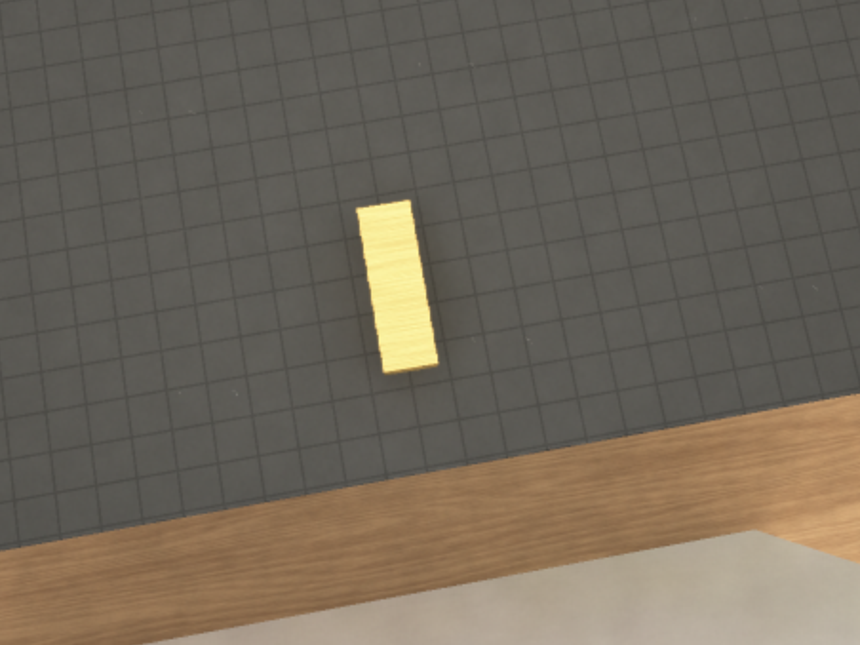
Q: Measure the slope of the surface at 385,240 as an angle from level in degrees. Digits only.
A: 0
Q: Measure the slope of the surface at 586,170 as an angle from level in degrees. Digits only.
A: 0
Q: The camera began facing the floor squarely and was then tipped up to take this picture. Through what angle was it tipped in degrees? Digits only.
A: 10
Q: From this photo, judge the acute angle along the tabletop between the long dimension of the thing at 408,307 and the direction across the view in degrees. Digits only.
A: 80
